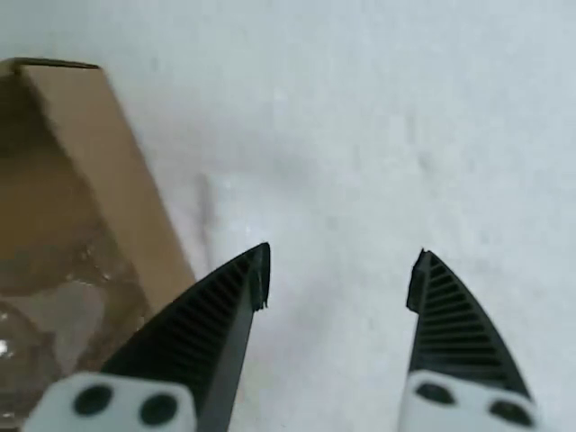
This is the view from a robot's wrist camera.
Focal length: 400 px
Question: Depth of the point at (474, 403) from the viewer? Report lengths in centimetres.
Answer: The depth is 7.3cm.

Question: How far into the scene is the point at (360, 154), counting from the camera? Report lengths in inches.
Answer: 6.6in from the camera.

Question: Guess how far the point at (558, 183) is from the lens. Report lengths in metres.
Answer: Maybe 0.165m.

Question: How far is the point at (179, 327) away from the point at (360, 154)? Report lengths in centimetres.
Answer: roughly 10.3cm

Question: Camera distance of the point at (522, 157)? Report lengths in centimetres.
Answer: The point at (522, 157) sits about 16.3cm away.

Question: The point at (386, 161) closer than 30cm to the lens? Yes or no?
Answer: Yes.

